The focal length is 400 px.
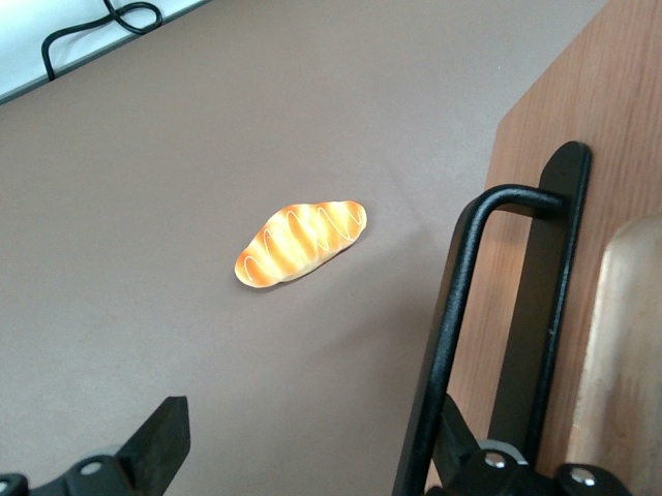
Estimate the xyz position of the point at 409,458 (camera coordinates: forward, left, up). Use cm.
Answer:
(12.8, -2.4, -6.5)

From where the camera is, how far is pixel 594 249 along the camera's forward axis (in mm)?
133

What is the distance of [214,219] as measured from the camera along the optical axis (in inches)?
15.64

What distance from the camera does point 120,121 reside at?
1.345 ft

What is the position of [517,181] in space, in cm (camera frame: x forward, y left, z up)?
(20.3, -9.3, 3.7)

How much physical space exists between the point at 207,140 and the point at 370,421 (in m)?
0.320

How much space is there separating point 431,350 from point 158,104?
39.7 centimetres

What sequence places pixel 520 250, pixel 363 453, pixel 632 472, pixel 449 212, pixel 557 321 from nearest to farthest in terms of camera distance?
1. pixel 632 472
2. pixel 557 321
3. pixel 520 250
4. pixel 363 453
5. pixel 449 212

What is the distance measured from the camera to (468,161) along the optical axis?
1.329 feet

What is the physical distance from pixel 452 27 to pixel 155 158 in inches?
13.33

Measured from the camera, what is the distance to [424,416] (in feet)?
0.422

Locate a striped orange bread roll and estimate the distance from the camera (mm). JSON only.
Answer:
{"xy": [300, 243], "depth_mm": 367}

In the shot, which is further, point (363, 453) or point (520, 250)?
point (363, 453)

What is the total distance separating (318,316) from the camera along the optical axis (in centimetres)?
38.6

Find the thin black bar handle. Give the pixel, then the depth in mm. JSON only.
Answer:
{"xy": [447, 320], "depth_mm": 133}

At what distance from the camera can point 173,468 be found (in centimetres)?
13.2

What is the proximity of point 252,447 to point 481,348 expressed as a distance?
27.2 centimetres

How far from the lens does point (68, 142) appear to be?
0.408 meters

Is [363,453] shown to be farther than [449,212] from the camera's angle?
No
